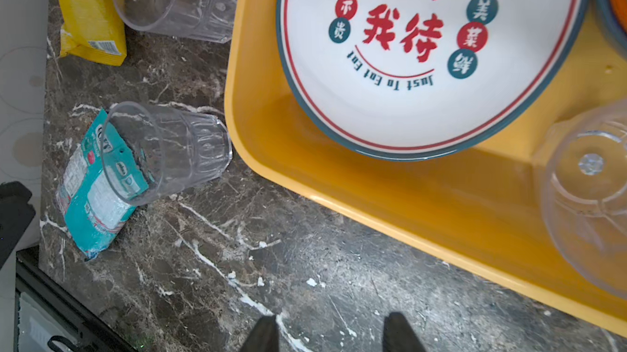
Input: If you counted objects on each side of the photo's vertical midline, which side's count, right or left, would leave out the teal packet at (x=93, y=208)?
Output: Right.
Input: To reach the plastic bin at (x=457, y=204) from the image centre, should the gripper move towards or away from the image's left edge?
Output: Away from.
